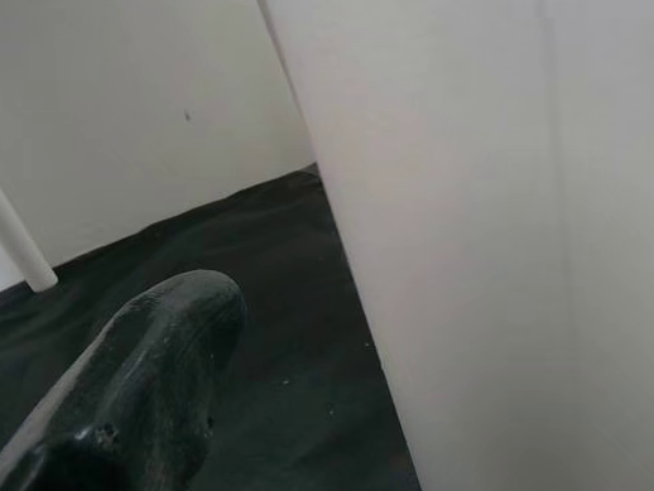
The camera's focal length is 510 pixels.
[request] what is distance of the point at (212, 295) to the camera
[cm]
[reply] 8.5cm or so.
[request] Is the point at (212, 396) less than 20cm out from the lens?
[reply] yes
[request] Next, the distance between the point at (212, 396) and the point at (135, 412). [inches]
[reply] The distance is about 0.9in.
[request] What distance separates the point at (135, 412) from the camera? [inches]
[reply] Roughly 2.4in.
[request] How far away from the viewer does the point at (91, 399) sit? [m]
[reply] Maybe 0.060m.
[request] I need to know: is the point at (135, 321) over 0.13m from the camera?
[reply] no
